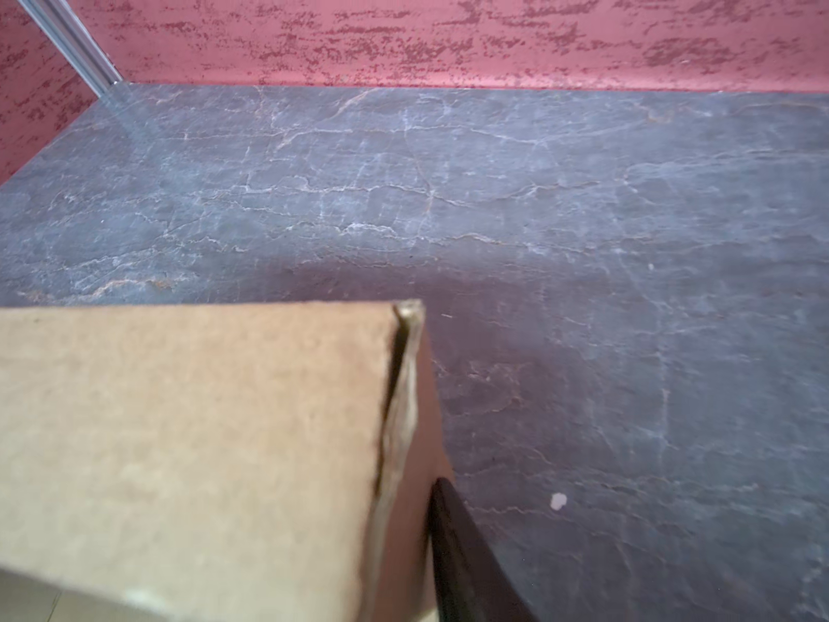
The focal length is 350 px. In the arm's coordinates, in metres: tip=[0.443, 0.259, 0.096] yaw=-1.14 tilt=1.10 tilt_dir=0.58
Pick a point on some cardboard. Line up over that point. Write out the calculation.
Cardboard: pixel (194, 463)
Spot straight below the gripper: (414, 525)
Error right in the image ≈ -0.013 m
Error up in the image ≈ 0.000 m
Image right, in the arm's axes = (cos(yaw), sin(yaw)) = (cos(-1.14), sin(-1.14)) = (0.418, -0.909)
Image up, in the arm's axes = (-sin(yaw), cos(yaw)) = (0.909, 0.418)
Move = error right · image right + error up · image up = -0.013 · (0.418, -0.909) + 0.000 · (0.909, 0.418) = (-0.005, 0.012) m
New position = tip + move = (0.443, 0.259) + (-0.005, 0.012) = (0.438, 0.271) m
Distance to move = √((-0.005)² + 0.012²) = 0.013 m
Lined up before moving (within 0.02 m)? 0.013 < 0.02, so yes
